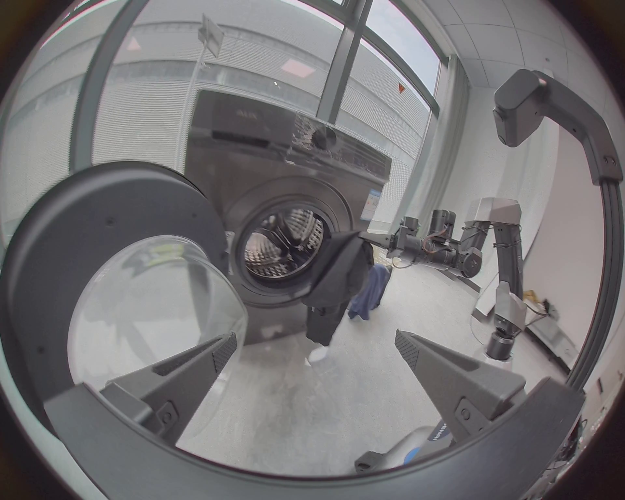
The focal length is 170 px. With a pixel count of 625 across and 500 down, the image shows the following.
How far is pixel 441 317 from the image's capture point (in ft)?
3.78

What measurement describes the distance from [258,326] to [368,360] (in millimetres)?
551

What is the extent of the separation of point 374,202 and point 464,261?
1.142 ft

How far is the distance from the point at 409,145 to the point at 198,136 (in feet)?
6.81

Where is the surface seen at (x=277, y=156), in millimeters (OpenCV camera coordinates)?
(-76, -206, 342)

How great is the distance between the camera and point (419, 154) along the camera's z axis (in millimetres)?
1654

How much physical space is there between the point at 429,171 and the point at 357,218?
69.82 inches

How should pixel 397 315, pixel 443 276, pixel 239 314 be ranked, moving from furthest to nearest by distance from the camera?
pixel 443 276
pixel 397 315
pixel 239 314

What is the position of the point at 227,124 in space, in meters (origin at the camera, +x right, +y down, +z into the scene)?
(-0.162, -0.238, 0.255)

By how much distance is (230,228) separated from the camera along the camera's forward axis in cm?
38.3

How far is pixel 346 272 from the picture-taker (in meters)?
0.36

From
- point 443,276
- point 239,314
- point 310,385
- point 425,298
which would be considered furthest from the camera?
point 443,276

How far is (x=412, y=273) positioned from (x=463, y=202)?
1.19 metres

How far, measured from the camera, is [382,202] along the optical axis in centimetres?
183.4

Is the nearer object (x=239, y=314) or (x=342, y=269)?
(x=239, y=314)

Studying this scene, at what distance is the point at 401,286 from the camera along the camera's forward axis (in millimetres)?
1463

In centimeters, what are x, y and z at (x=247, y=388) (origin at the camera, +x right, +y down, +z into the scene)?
(-23.6, 50.7, 48.4)

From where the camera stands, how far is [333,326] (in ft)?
1.53

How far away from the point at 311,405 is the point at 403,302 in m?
1.06

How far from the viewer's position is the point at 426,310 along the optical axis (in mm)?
1209

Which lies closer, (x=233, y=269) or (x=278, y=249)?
(x=233, y=269)

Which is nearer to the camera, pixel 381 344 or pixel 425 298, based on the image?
pixel 381 344

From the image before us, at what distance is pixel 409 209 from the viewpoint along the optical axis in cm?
187.1
